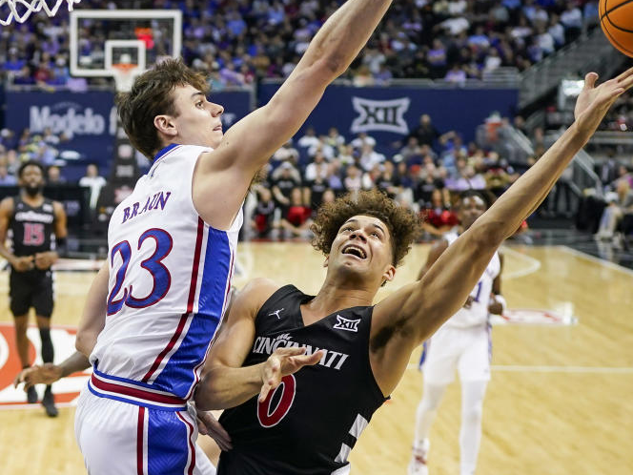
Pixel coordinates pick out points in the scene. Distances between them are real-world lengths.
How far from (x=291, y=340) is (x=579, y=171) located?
60.4 feet

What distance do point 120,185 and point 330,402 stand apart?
46.9 ft

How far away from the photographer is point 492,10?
24.3 meters

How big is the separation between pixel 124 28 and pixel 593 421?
10.4m

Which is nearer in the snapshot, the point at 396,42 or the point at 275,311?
the point at 275,311

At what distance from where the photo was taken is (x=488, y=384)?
8783mm

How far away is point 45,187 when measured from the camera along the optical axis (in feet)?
59.4

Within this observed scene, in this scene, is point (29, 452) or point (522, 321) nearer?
point (29, 452)

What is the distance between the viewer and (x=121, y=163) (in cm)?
1664

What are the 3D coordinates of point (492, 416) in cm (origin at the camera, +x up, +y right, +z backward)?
(-139, 137, -781)

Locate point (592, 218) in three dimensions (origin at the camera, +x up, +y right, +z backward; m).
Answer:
(0.38, 5.59, -20.26)

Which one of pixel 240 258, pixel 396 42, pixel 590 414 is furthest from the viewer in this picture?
pixel 396 42

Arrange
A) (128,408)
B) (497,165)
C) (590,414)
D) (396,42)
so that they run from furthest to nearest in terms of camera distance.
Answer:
1. (396,42)
2. (497,165)
3. (590,414)
4. (128,408)

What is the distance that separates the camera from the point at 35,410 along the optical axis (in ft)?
25.1

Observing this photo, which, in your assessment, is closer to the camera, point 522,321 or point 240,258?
point 522,321

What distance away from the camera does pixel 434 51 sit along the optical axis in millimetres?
22909

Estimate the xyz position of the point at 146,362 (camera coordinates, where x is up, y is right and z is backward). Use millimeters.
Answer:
(-327, -443, -2633)

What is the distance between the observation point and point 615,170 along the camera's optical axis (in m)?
19.8

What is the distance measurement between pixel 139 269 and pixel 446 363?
3.83 meters

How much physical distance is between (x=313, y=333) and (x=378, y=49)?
2113 centimetres

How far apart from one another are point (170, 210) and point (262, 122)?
0.35 metres

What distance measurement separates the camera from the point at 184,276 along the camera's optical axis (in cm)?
264

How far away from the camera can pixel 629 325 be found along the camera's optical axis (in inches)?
451
